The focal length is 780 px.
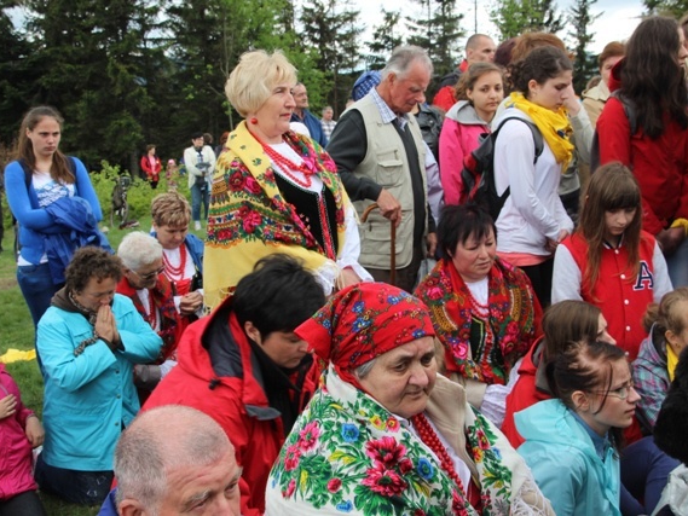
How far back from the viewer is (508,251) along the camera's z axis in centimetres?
467

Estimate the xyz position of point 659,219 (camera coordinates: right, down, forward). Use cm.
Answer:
(191, -23, 467)

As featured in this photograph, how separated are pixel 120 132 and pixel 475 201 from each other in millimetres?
37388

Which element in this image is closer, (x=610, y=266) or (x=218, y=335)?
(x=218, y=335)

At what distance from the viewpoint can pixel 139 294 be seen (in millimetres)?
4842

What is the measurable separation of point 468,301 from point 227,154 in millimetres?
1469

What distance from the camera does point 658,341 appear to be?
148 inches

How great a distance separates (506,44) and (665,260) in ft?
9.65

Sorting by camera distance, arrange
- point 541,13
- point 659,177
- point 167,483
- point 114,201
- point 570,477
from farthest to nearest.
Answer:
point 541,13 → point 114,201 → point 659,177 → point 570,477 → point 167,483

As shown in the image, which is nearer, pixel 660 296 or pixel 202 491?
pixel 202 491

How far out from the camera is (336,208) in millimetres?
4111

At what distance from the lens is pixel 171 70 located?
145 feet

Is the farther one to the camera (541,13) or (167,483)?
(541,13)

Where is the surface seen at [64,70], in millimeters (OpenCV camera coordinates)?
(-14713, -9876, 41122)

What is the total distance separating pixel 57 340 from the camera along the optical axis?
412cm

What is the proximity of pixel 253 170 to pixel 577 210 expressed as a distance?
236 cm

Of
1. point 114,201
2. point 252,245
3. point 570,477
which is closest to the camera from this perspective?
point 570,477

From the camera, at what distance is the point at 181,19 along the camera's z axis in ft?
143

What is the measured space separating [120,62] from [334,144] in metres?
40.1

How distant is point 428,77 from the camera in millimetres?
4964

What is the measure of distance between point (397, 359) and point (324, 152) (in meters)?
2.20

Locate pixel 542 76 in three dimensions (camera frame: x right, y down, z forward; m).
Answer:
(1.19, -1.09, 4.65)

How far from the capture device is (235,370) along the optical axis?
2.92m
